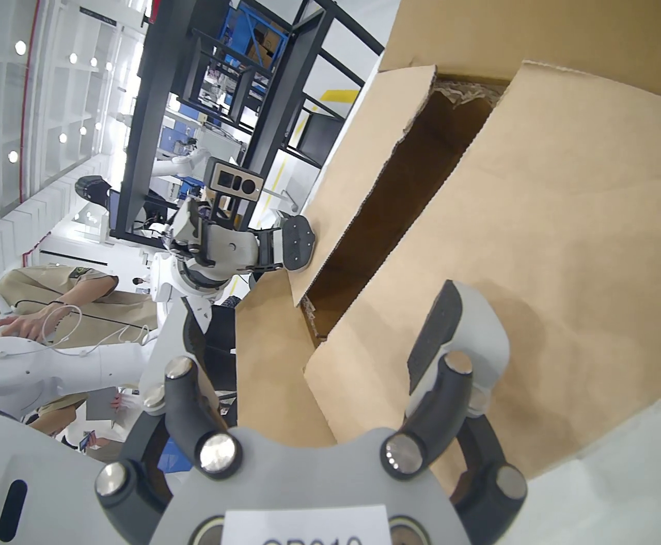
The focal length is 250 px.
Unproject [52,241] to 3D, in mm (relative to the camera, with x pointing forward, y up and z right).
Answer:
(3539, 549, -4196)

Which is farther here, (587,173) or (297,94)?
(297,94)

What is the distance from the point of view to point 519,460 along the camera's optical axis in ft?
0.315

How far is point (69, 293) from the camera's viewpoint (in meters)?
0.658

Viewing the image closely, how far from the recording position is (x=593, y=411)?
80 mm

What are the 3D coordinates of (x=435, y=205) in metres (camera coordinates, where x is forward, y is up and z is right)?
(0.146, 0.041, 0.066)

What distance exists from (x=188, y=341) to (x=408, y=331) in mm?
114

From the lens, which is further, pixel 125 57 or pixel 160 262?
pixel 125 57

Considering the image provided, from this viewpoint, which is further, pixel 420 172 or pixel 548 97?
pixel 420 172

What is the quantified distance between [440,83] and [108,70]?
580.4 centimetres

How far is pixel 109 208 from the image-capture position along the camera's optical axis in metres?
1.231

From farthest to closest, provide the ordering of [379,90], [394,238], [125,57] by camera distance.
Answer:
[125,57]
[394,238]
[379,90]

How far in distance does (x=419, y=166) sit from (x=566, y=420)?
29.5cm

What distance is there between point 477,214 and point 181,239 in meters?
0.224

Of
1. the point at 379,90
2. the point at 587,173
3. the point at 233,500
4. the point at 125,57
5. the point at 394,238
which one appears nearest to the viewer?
the point at 233,500

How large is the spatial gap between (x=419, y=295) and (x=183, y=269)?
11.09 inches

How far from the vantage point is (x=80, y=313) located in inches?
25.28

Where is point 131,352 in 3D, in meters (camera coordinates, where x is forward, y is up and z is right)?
(0.489, -0.152, -0.389)

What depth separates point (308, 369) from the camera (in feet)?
0.739

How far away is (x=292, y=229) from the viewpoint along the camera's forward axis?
268 mm

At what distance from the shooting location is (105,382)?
458mm

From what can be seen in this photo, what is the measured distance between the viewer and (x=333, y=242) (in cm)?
22.8
